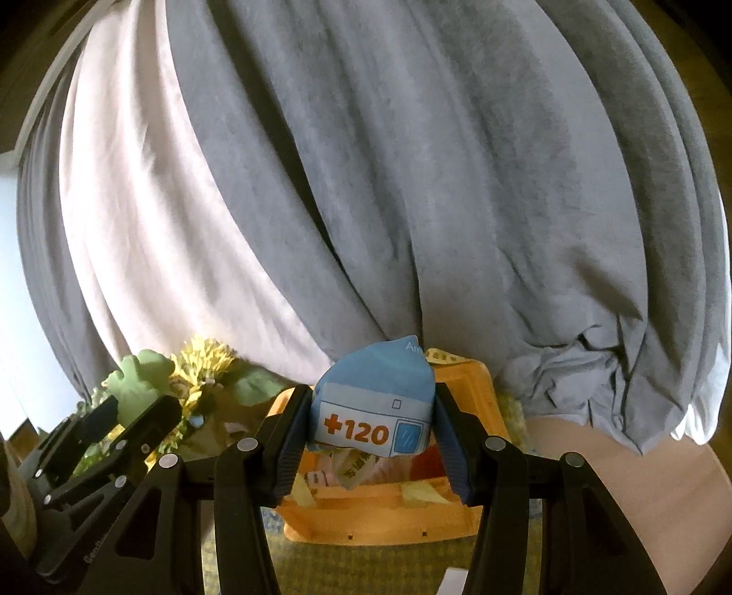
Operator: What is the depth value of the point at (533, 327) (inches)? Roughly is fine.
Robot: 16in
Operator: Where along the depth axis is the point at (285, 153), counting from the camera (inches)? Roughly is fine.
Robot: 12in
Operator: If I drew a straight line from the point at (366, 298) to the point at (281, 378), how long would it be (inches)? Roughly is fine.
Robot: 8in
Operator: Is the point at (309, 83) or is the point at (216, 306) the farther one from the camera?
Robot: the point at (216, 306)
Operator: Estimate the camera's range to the point at (189, 303). (in inches) Roughly is fine.
Robot: 16in
Operator: Tell me the distance between the camera and the point at (366, 298). (in inches) Roughly is fine.
Robot: 14in
Operator: From where this photo was taken, how far away is the point at (281, 378) (inches)? Roughly is fine.
Robot: 18in
Operator: I want to know how far the point at (216, 306) is from the point at (285, 153). (in inches) Roughly is fine.
Robot: 10in
